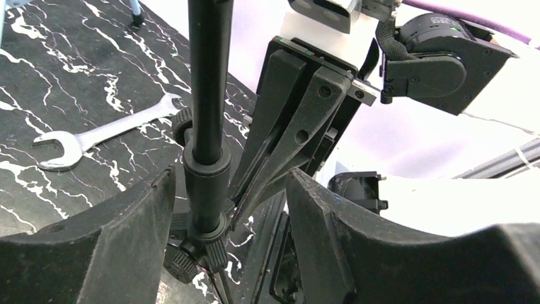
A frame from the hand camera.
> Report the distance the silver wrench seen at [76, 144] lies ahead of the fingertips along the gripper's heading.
13.3 centimetres
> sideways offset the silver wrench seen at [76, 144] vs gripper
17.7 centimetres to the left
